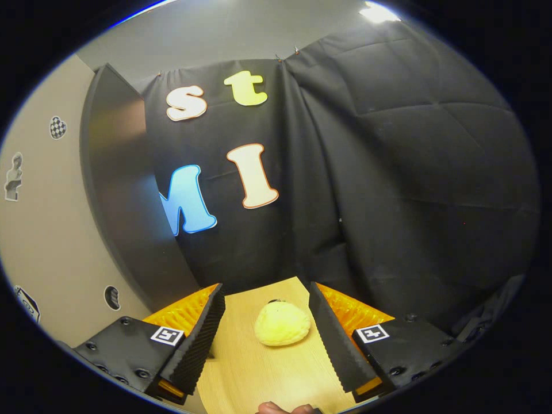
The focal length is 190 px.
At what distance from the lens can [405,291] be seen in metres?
0.51

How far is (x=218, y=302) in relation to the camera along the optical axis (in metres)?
0.12

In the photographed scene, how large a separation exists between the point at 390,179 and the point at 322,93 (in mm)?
531

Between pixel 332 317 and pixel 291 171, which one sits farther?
pixel 291 171

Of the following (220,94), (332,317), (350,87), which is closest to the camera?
(332,317)

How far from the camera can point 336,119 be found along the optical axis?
673 mm

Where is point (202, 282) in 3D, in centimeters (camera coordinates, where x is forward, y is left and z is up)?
(73.9, 33.8, -39.4)

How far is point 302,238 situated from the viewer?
84.4 cm

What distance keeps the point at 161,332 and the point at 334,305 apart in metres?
0.10

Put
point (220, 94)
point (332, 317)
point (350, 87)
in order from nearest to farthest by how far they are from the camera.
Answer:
1. point (332, 317)
2. point (350, 87)
3. point (220, 94)

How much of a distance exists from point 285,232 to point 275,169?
32.7 cm

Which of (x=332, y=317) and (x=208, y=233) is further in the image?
(x=208, y=233)

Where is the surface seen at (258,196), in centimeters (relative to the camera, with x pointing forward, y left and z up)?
(80.5, 7.6, 5.0)

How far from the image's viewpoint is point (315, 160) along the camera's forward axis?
0.78 m

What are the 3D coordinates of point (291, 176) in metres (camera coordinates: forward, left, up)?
(0.828, -0.070, 0.156)

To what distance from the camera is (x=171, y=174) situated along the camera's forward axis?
669mm

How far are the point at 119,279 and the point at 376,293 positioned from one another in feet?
2.78

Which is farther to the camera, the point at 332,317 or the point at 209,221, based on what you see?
the point at 209,221

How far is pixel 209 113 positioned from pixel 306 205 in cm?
66.5

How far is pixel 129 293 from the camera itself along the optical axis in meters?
0.21

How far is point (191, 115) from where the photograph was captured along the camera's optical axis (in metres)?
0.68

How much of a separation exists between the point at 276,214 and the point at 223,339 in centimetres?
63.1

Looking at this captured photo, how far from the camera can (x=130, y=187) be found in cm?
32.1
